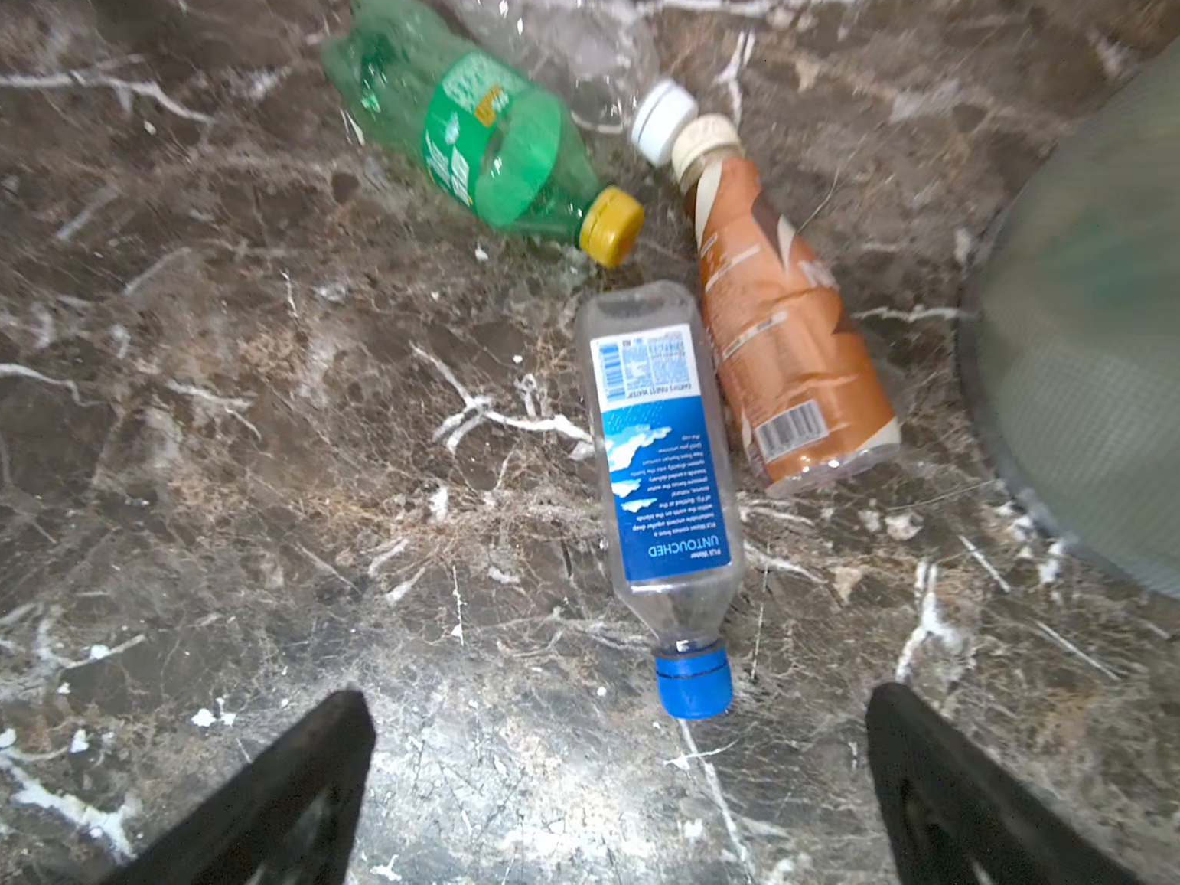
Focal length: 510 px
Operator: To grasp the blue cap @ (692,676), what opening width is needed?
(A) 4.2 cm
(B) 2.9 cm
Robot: B
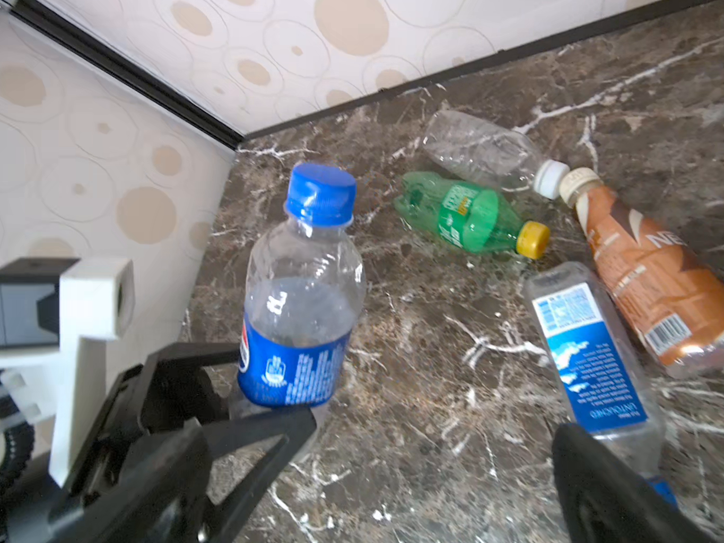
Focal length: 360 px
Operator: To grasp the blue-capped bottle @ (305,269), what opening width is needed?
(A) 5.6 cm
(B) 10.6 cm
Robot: A
